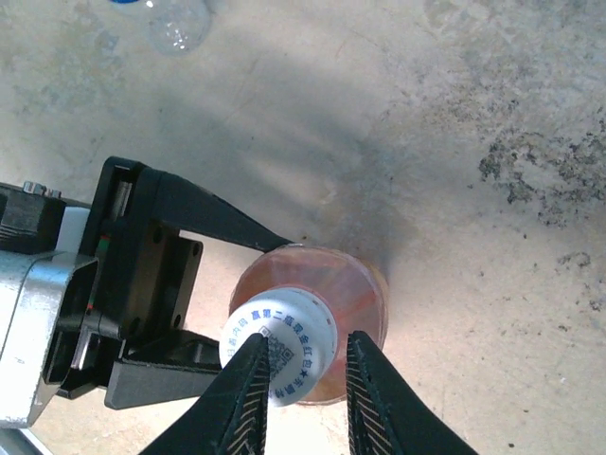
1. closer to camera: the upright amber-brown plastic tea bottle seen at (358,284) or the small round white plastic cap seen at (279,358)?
small round white plastic cap
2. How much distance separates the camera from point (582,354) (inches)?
9.7
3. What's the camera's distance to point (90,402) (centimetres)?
30.7
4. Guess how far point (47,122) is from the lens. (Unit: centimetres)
36.3
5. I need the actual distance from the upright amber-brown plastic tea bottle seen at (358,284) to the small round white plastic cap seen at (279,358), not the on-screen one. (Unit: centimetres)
5.5
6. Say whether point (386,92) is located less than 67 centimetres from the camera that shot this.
Yep.
